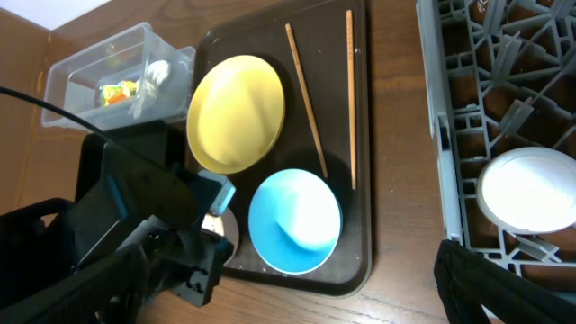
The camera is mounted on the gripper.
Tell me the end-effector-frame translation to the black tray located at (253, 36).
0.054 m to the left, 0.059 m up, 0.433 m forward.

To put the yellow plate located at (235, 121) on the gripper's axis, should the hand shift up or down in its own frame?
Down.

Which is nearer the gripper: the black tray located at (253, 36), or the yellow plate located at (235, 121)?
The yellow plate.

